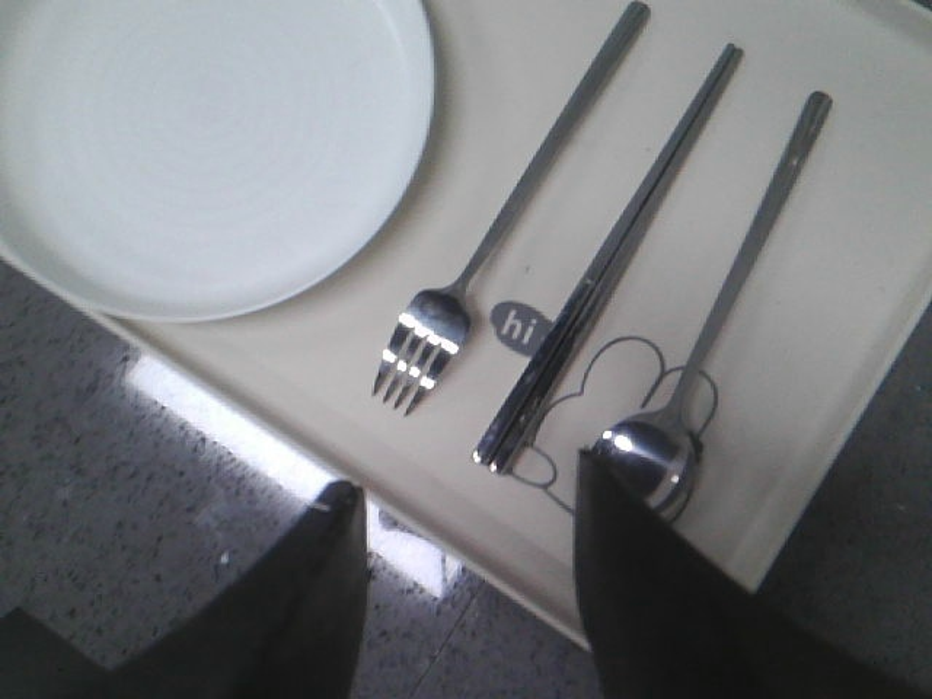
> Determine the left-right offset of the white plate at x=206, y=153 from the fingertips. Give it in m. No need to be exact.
I'd say 0.10 meters left.
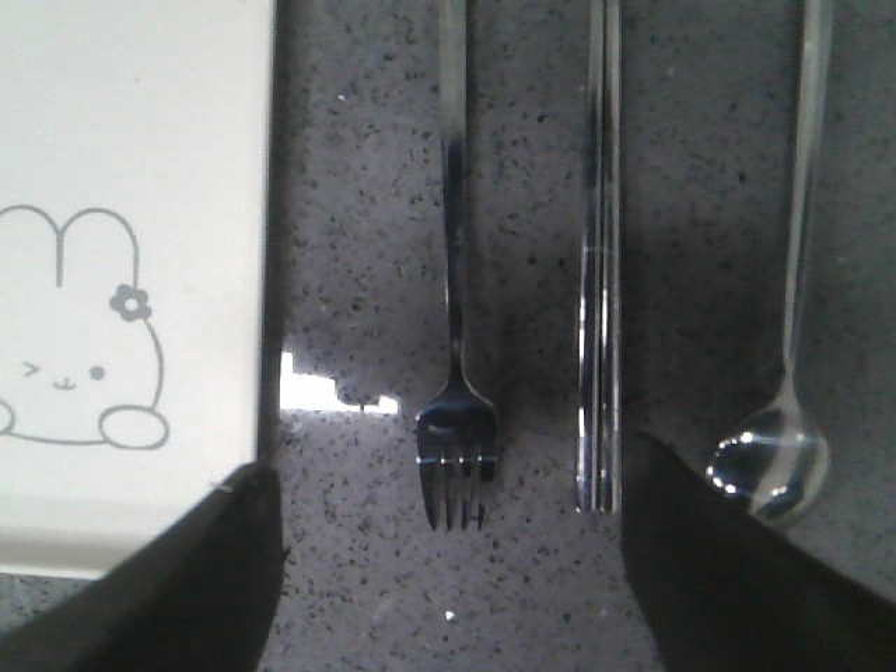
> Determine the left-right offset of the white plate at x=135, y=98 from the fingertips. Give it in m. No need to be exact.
I'd say 0.09 meters left.
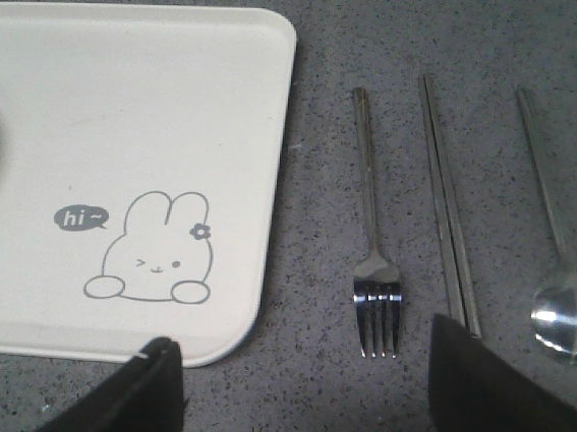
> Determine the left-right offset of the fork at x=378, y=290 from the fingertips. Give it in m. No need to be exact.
I'd say 0.04 meters right.
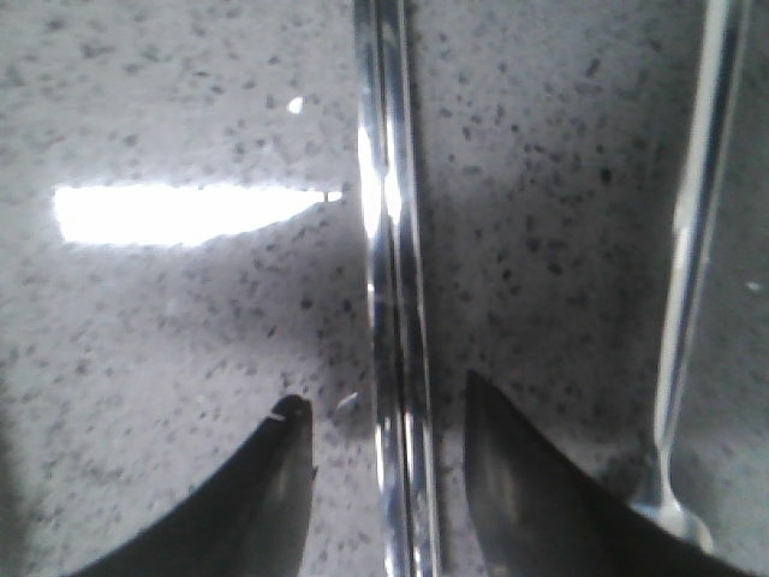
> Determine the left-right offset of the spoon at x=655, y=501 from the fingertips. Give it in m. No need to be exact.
I'd say 0.06 meters right.
